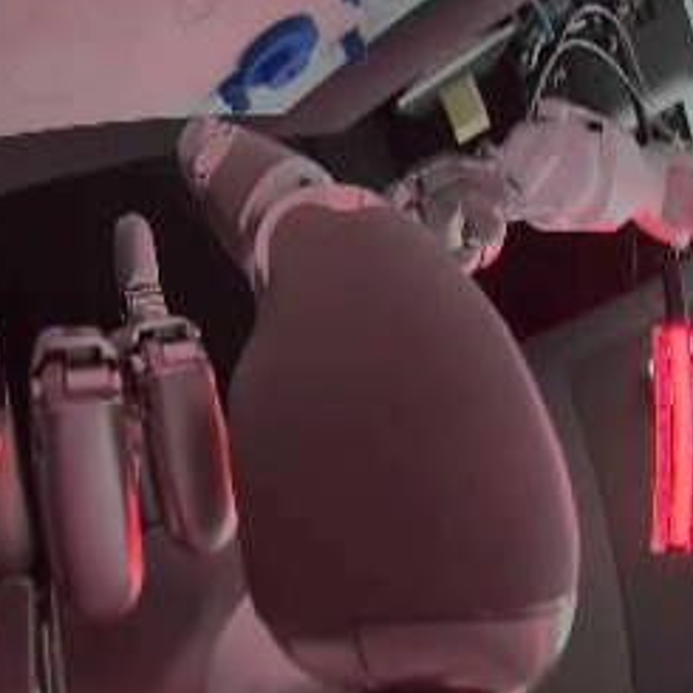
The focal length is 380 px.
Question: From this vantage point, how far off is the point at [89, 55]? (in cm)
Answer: Around 12.2 cm.

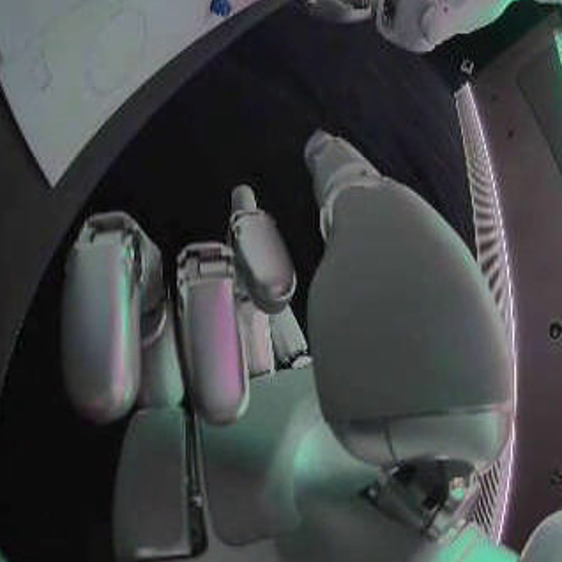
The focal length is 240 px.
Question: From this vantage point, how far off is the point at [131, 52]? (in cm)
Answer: Around 14.6 cm.

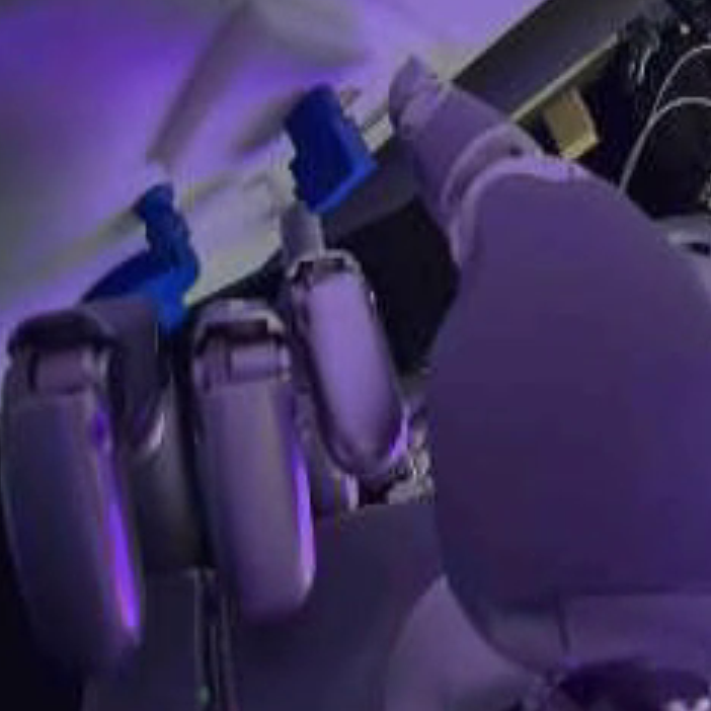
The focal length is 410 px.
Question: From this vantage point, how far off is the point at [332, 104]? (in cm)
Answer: Around 11.3 cm.

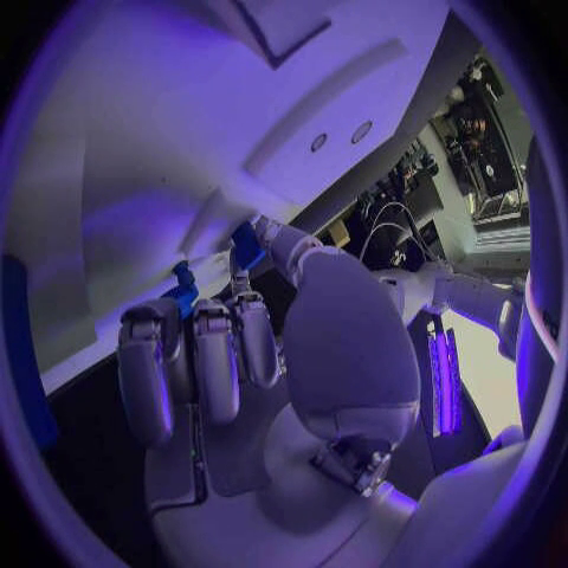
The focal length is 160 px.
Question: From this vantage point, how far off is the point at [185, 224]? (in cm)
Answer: Around 8.2 cm.

